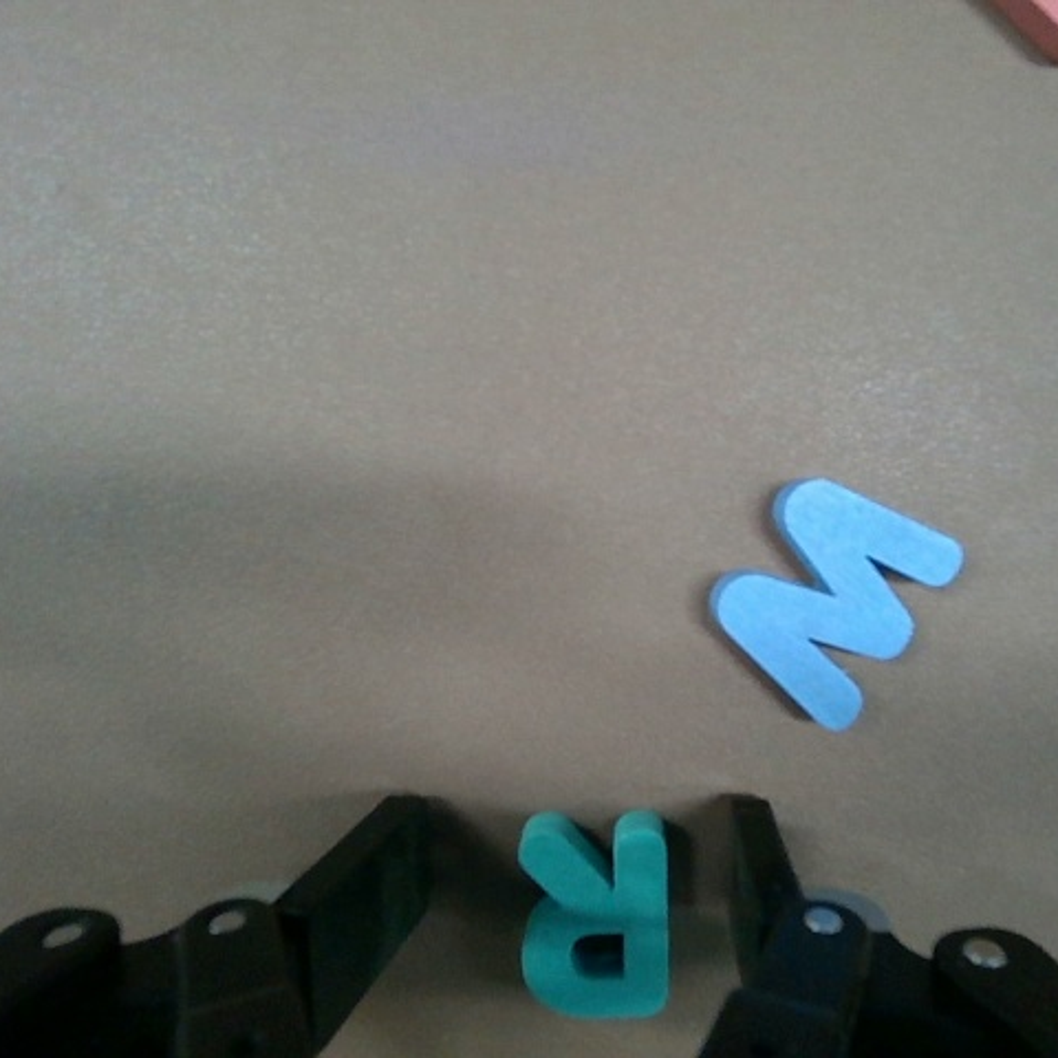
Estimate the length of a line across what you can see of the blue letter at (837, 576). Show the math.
Physical span ≈ 3.3 cm
Edge pixels: (768, 676), (884, 510)
Apparent span = √((884 - 768)² + (676 - 510)²) = 203 px
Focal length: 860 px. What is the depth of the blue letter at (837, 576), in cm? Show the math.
Distance from the camera = focal length · physical span / apparent span = 860 · 3.3 / 203 = 14.0 cm
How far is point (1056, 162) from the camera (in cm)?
14.6
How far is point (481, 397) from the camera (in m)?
0.144
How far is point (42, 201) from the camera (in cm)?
13.8
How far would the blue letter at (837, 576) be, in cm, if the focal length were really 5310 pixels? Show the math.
Distance from the camera = focal length · physical span / apparent span = 5310 · 3.3 / 203 = 86.3 cm
